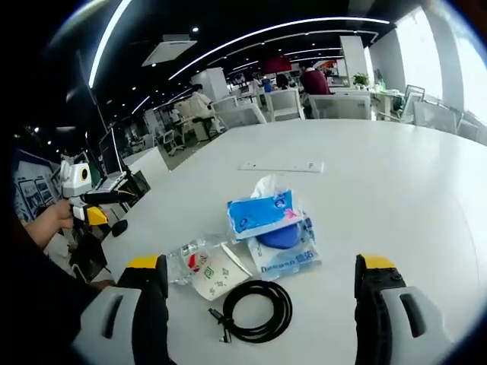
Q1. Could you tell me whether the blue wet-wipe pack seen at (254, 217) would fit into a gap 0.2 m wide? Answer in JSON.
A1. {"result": true}

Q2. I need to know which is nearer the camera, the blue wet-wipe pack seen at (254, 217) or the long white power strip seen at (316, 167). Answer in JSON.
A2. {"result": "blue wet-wipe pack"}

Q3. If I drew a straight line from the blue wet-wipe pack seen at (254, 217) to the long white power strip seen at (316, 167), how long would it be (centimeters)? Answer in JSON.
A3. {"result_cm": 29.0}

